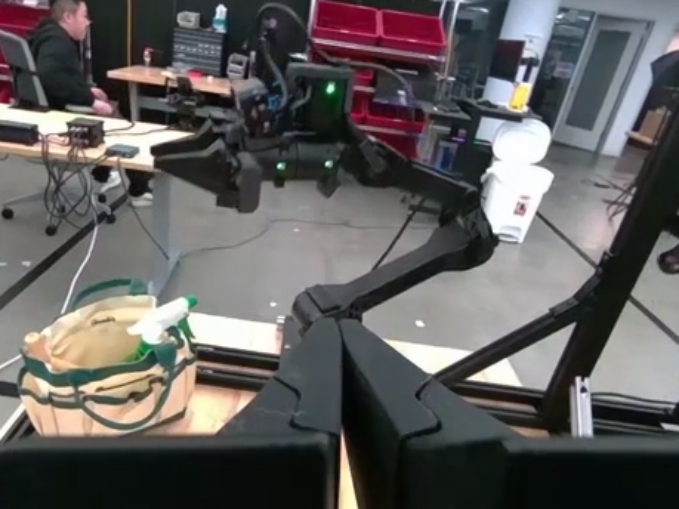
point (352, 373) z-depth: 8 centimeters
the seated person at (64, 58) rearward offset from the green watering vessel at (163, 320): 208 centimeters
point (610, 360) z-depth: 263 centimeters
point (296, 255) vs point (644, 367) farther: Point (296, 255)
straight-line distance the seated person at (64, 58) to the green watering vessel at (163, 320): 279 centimeters
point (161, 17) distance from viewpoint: 442 centimeters
